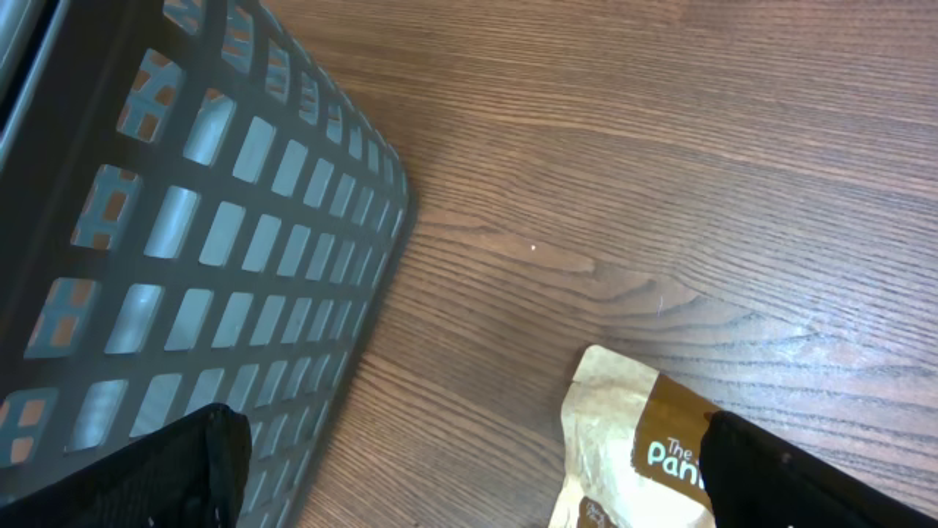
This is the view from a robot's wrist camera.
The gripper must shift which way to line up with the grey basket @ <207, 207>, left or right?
It's left for the grey basket @ <207, 207>.

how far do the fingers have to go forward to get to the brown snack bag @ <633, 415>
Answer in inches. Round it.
Estimated 5in.

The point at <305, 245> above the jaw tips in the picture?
Yes.

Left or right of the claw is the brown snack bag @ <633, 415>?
Going by the photo, right.

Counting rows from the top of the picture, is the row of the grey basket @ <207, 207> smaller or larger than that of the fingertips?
The row number is smaller for the grey basket @ <207, 207>.

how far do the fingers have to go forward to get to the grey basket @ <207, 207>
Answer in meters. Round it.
0.10m more.

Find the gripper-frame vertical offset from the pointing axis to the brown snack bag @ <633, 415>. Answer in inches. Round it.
Move 5in down.

